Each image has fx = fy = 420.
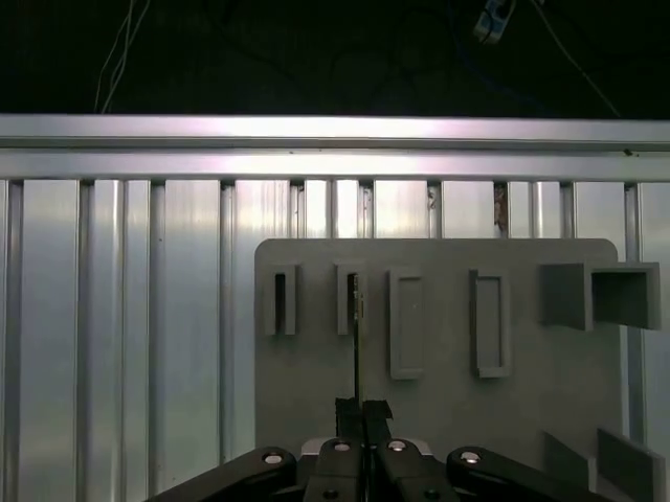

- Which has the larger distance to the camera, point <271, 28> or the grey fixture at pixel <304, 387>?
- That would be point <271, 28>.
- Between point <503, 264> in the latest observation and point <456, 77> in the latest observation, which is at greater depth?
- Point <456, 77> in the latest observation lies farther out.
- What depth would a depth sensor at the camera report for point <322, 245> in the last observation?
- Around 0.232 meters.
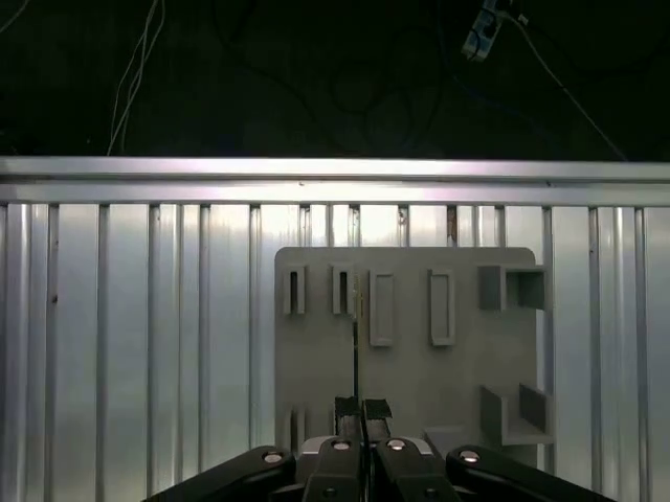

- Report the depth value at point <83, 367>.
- Maybe 0.322 meters.
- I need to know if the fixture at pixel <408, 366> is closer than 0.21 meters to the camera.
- no
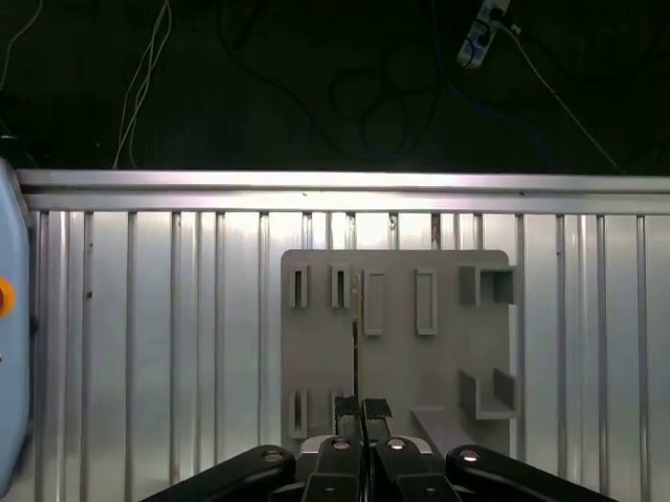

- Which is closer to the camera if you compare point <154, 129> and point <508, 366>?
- It's point <508, 366>.
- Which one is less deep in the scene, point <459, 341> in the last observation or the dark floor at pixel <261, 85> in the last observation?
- Point <459, 341> in the last observation is closer.
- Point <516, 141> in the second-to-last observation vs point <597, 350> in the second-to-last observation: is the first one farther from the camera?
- yes
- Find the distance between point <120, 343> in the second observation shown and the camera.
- I'd estimate 0.323 meters.
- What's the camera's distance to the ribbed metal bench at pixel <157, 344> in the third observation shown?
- Estimated at 0.372 meters.
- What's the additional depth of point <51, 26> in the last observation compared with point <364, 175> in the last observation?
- Point <51, 26> in the last observation is farther by 0.840 meters.
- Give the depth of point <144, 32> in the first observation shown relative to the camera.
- That's 1.082 meters.
